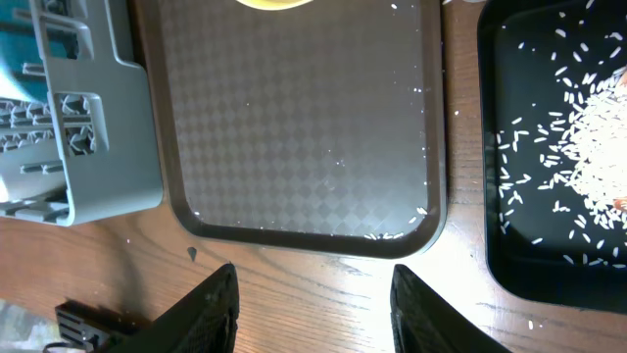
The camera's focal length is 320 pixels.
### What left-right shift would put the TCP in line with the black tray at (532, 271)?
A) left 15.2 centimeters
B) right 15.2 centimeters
B

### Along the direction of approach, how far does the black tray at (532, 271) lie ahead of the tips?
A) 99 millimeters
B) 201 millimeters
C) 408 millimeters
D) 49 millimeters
A

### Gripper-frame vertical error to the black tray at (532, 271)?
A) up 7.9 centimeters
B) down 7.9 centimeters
B

